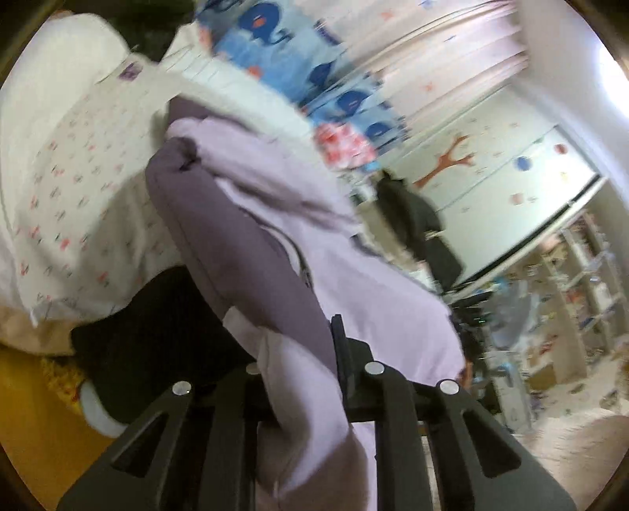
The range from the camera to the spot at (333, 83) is 115cm.
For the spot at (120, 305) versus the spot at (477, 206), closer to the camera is the spot at (120, 305).
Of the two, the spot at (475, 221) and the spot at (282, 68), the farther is the spot at (475, 221).
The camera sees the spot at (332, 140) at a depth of 111cm.
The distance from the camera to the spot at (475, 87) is 121cm.
